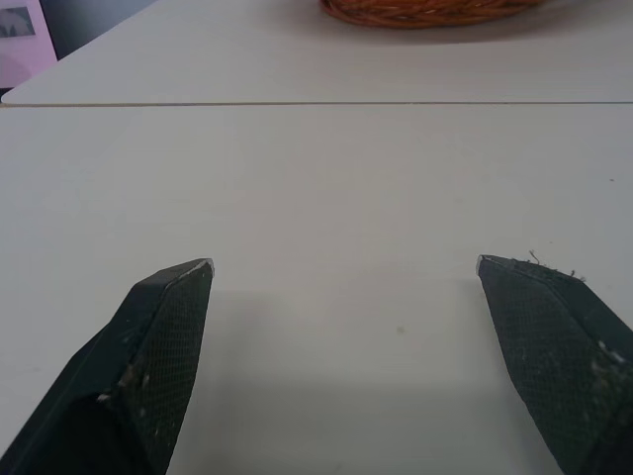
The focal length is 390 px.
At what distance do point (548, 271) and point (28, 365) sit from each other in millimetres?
127

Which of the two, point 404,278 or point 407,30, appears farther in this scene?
point 407,30

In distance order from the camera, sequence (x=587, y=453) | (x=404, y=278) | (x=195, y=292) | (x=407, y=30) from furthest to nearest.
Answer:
1. (x=407, y=30)
2. (x=404, y=278)
3. (x=195, y=292)
4. (x=587, y=453)

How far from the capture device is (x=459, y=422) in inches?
3.31

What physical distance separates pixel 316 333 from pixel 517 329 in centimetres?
4.8

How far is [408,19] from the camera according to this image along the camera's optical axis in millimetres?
278

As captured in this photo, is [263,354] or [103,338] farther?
[263,354]

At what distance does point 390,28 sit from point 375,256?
0.23m

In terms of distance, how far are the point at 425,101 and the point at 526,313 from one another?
0.469 feet

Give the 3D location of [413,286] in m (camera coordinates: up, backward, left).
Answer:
(-0.014, -0.112, -0.026)

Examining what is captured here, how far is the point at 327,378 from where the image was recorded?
0.09m

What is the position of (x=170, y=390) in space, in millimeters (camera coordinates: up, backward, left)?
(-27, -69, 27)

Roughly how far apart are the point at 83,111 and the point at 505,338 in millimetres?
233

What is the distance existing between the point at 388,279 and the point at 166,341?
0.214ft

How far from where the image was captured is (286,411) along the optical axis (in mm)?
86

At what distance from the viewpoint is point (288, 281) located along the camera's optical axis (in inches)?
4.53

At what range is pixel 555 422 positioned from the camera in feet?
0.22

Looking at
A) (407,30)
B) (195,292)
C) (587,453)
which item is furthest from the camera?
(407,30)

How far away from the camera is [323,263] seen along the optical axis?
120 mm

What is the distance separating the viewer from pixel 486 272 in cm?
9.8

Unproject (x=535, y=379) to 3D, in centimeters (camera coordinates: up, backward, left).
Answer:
(-2.7, -7.4, -4.1)

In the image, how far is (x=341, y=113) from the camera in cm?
19.0

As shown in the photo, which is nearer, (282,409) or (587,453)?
(587,453)
